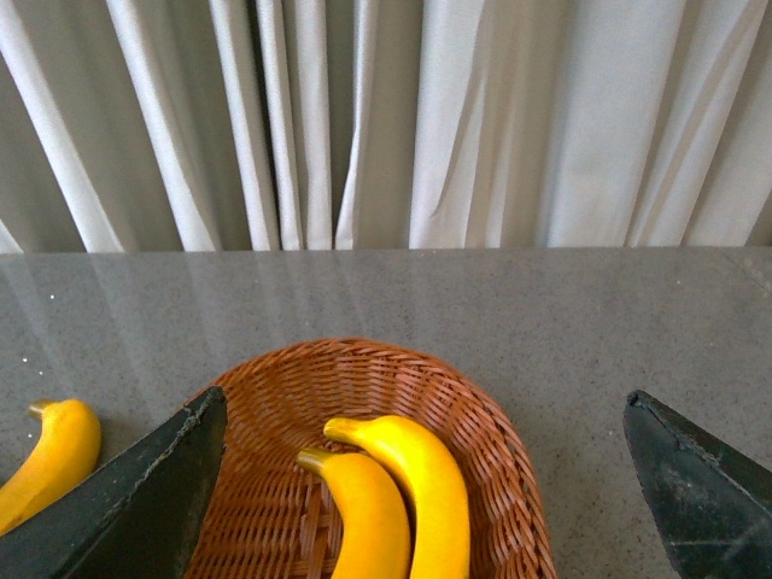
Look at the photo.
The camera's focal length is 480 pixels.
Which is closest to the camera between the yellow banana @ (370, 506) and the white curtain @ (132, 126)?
the yellow banana
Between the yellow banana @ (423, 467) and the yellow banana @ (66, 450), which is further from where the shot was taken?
the yellow banana @ (66, 450)
